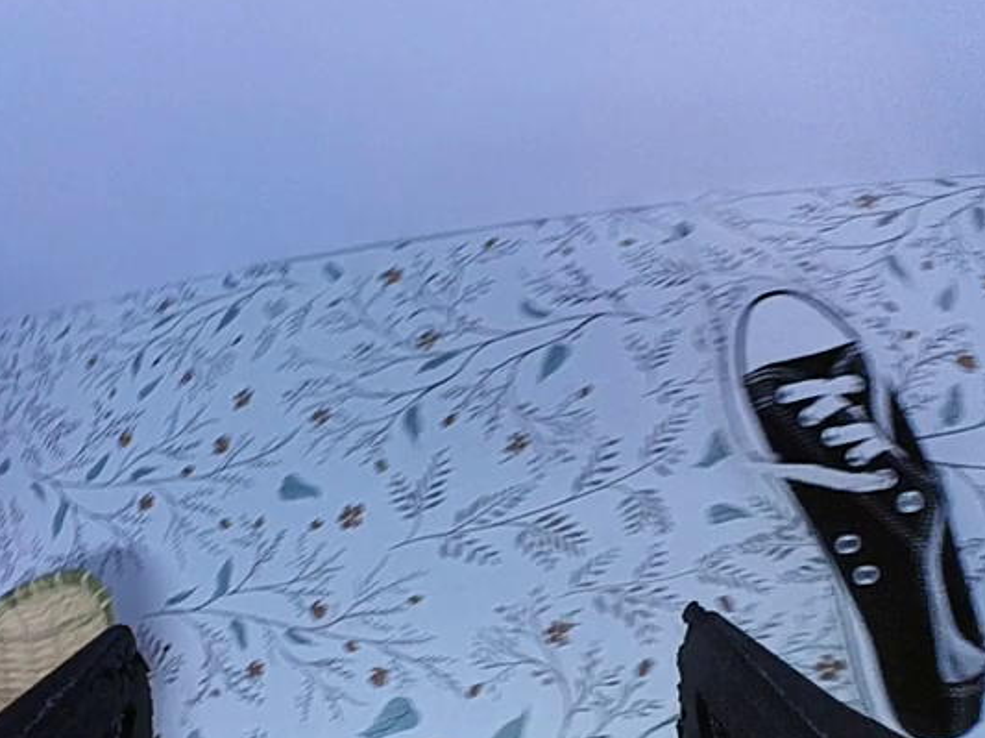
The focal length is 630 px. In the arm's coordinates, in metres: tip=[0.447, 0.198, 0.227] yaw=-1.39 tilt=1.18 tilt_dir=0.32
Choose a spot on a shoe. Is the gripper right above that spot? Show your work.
Shoe: pixel (823, 428)
Going straight down, the gripper lands at: (570, 736)
Gap right in the picture ≈ 0.148 m
Gap up in the picture ≈ 0.111 m
Picture right, in the arm's axes = (cos(yaw), sin(yaw)) = (cos(-1.39), sin(-1.39)) = (0.180, -0.984)
Picture up, in the arm's axes = (-sin(yaw), cos(yaw)) = (0.984, 0.180)
Move = gap right · picture right + gap up · picture up = 0.148 · (0.180, -0.984) + 0.111 · (0.984, 0.180) = (0.136, -0.126) m
Goal = tip + move = (0.447, 0.198) + (0.136, -0.126) = (0.583, 0.072) m
Distance to move = √(0.136² + (-0.126)²) = 0.185 m
Lined up (within 0.02 m)? 0.185 ≥ 0.02, so no
